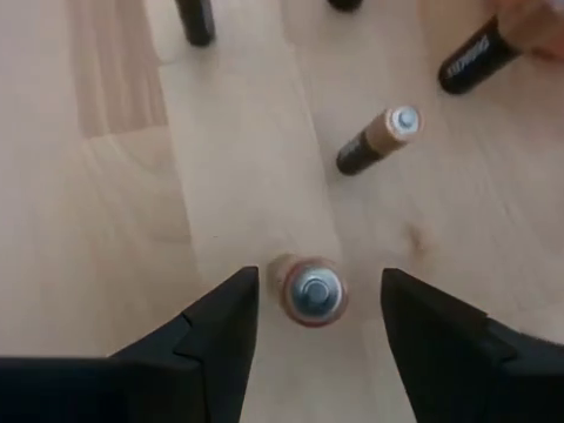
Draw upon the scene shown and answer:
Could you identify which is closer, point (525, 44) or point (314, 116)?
point (525, 44)

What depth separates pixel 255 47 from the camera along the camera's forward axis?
0.420ft

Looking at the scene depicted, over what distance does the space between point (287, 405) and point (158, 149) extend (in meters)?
0.091

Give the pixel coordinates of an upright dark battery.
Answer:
[313, 293]

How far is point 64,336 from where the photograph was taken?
0.375 feet

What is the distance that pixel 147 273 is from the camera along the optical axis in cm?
11.8

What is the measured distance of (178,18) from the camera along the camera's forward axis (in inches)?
4.97

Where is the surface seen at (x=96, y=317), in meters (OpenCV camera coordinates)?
(-0.057, 0.032, 0.116)

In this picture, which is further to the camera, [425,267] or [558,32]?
[425,267]

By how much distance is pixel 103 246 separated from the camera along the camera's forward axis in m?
0.118

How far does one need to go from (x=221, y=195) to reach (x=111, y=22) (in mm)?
67

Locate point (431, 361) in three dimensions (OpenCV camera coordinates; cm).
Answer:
(3.1, 3.1, 7.7)

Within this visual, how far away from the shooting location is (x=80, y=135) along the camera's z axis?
12.0cm

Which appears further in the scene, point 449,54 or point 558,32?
point 449,54

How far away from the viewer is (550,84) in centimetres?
13.7

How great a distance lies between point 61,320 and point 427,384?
10.4cm

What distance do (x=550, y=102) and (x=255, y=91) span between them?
107mm

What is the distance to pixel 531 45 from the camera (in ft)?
0.326
